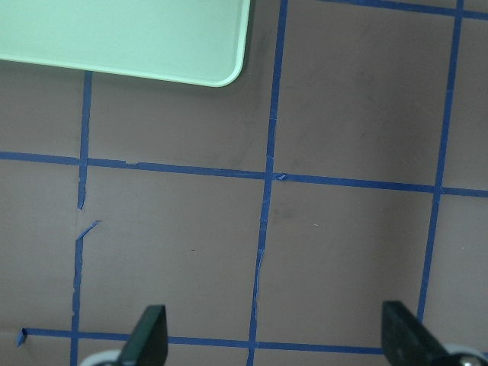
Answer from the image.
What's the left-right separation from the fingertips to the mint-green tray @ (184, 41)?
left: 9.3 cm
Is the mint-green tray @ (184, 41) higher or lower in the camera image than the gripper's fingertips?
higher
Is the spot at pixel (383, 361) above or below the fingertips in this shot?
below
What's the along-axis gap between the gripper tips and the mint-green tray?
31.2 cm
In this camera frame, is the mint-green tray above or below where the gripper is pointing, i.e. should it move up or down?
up
